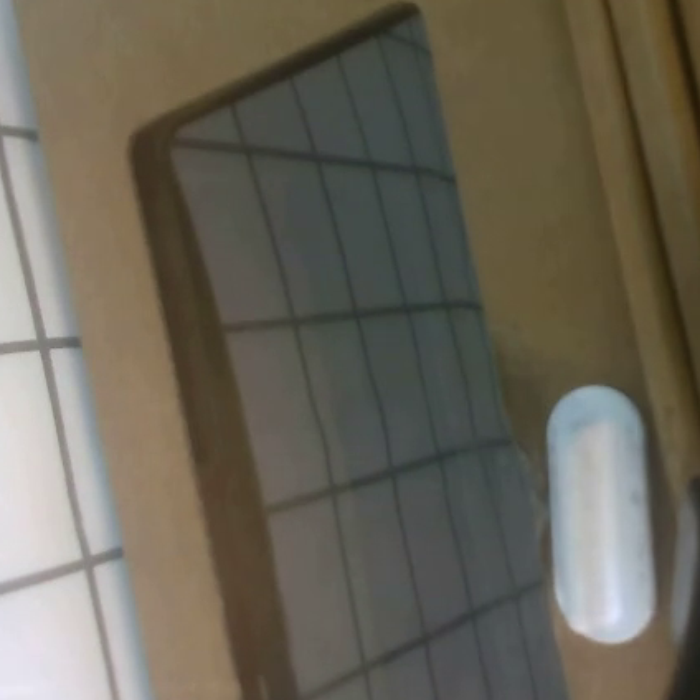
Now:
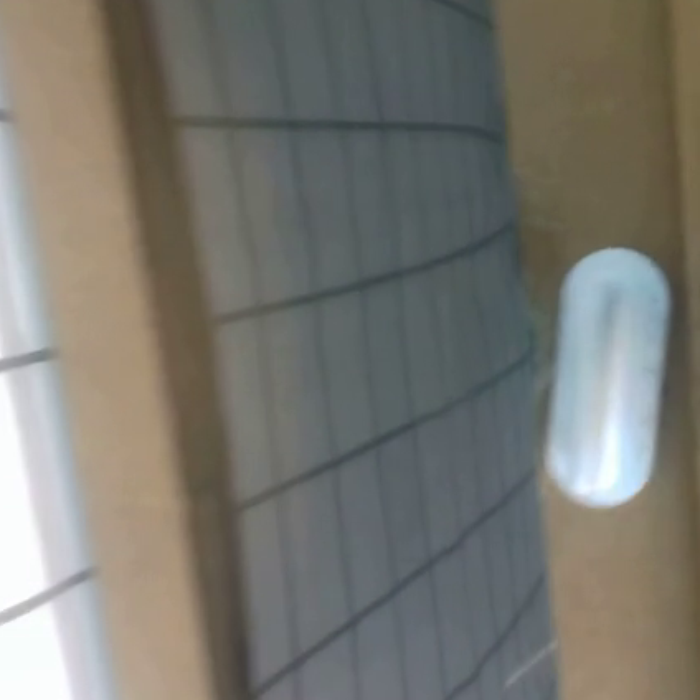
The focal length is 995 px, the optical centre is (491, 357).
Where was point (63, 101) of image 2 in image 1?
[117, 324]
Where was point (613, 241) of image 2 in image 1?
[585, 380]
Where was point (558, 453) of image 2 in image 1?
[563, 591]
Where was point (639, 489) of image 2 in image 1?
[646, 622]
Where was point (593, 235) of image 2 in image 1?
[567, 377]
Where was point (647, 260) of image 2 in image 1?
[617, 393]
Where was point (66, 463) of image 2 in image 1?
[136, 656]
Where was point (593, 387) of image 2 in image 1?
[584, 521]
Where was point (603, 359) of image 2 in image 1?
[589, 493]
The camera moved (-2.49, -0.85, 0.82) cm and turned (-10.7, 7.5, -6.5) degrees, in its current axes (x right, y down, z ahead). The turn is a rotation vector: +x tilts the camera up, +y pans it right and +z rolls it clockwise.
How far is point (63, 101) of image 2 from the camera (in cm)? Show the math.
In image 1: (117, 324)
Lens distortion: small
With the camera's turn undone = (117, 324) rotated by (10.7, -7.5, 6.5) degrees = (-36, 72)
Shift in x = -36 - 63 = -99 px
Pixels from centre = -36 - 491 = -527 px
Depth = (focal length * move right - pixels from centre * move ahead) / shift = (995 * (-2.49) - (-527) * 0.82) / (-99) = (-2477.55 - (-432.14)) / (-99) = -2045.41 / (-99) = 20.7 cm
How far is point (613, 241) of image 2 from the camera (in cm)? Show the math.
In image 1: (585, 380)
Lens distortion: small
With the camera's turn undone = (585, 380) rotated by (10.7, -7.5, 6.5) degrees = (462, 196)
Shift in x = 462 - 613 = -151 px
Pixels from centre = 462 - 491 = -29 px
Depth = (focal length * move right - pixels from centre * move ahead) / shift = (995 * (-2.49) - (-29) * 0.82) / (-151) = (-2477.55 - (-23.78)) / (-151) = -2453.77 / (-151) = 16.3 cm
